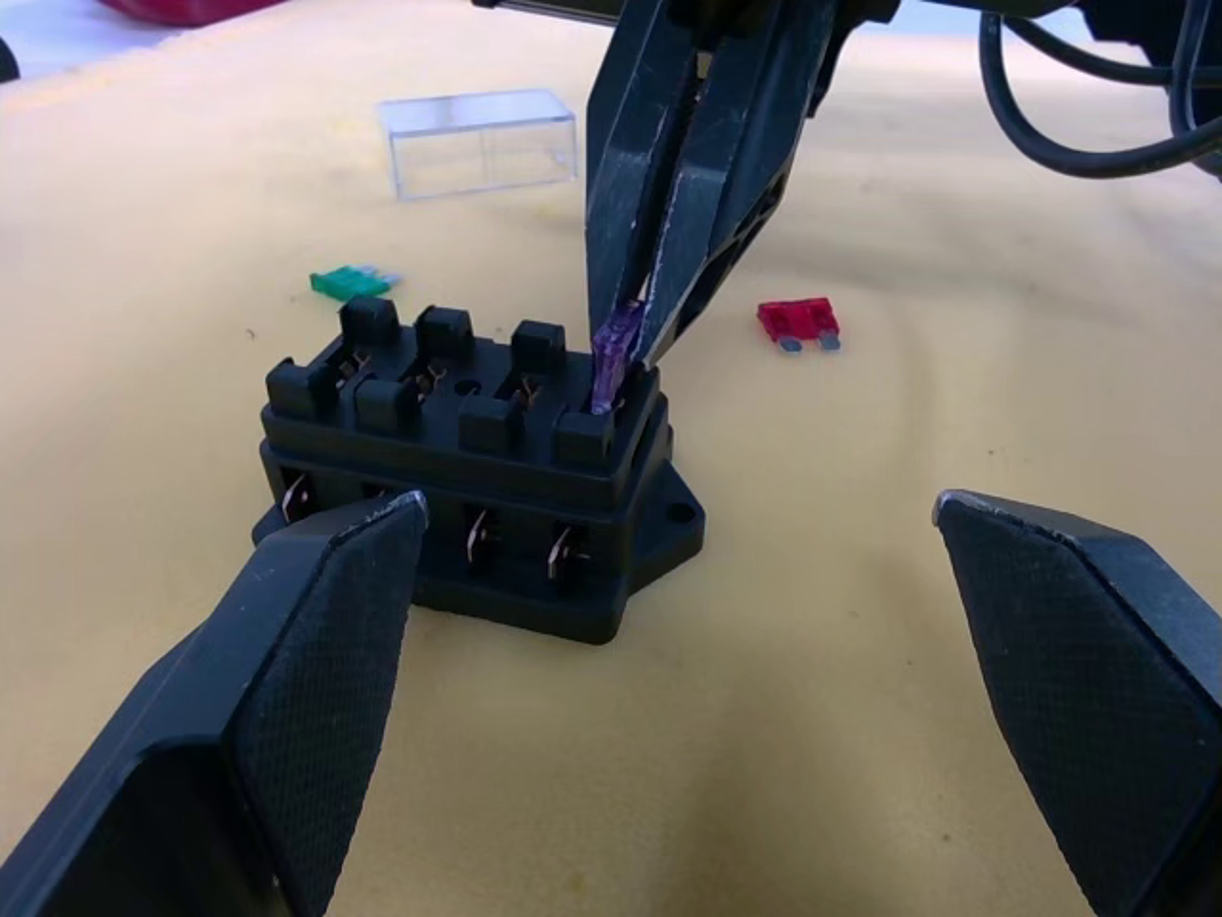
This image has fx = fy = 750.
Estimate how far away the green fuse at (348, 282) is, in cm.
22.5
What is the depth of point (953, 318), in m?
0.211
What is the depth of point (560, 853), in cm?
10.4
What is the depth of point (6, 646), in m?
0.132
